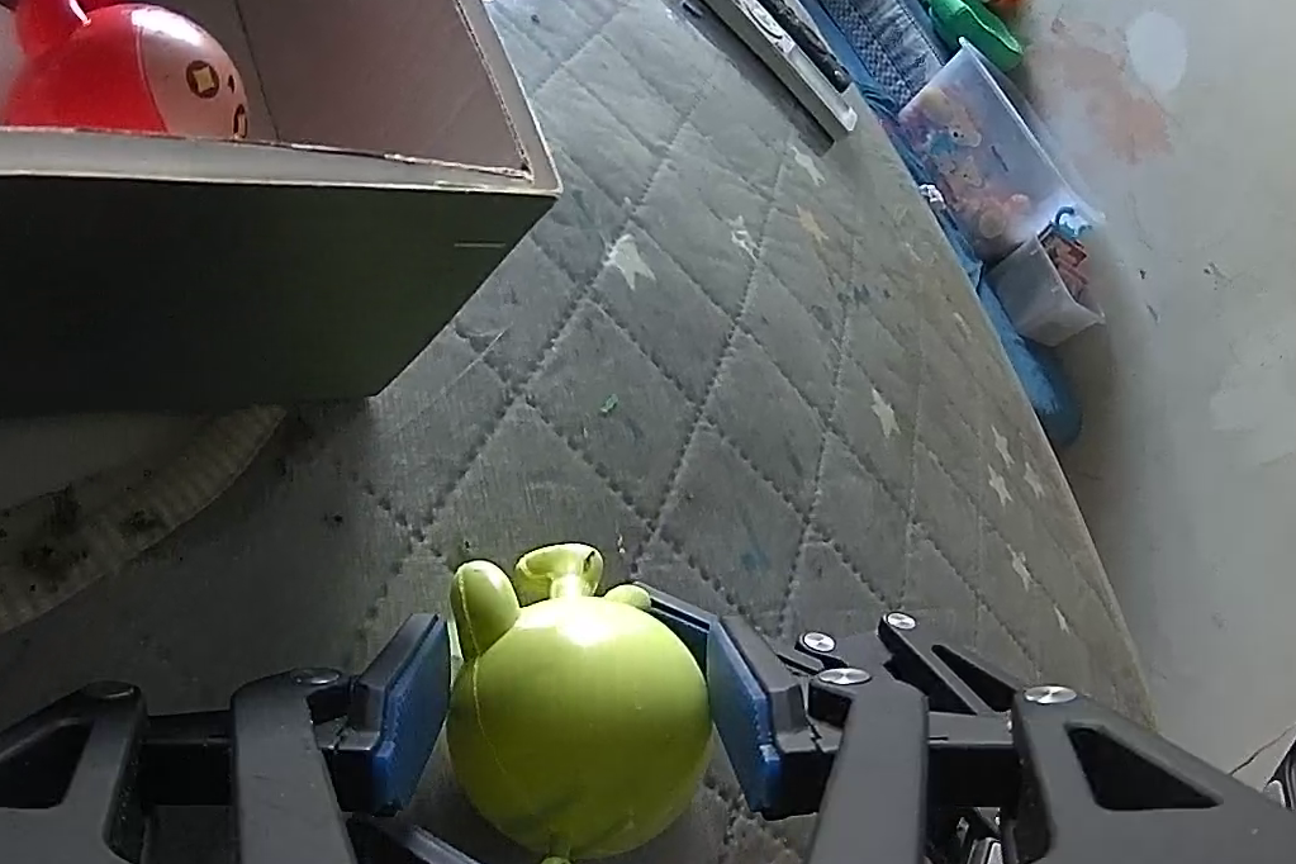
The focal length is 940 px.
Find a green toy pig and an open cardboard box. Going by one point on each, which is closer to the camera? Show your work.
Green toy pig: pixel (575, 722), depth ≈ 14.1 cm
Open cardboard box: pixel (436, 28), depth ≈ 18.8 cm
Comparison: 14.1 < 18.8
Closer: green toy pig
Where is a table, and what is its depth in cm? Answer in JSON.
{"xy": [829, 330], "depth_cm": 39.5}
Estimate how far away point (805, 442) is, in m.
0.334
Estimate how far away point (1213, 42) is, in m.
1.612
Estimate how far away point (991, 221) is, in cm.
172.9
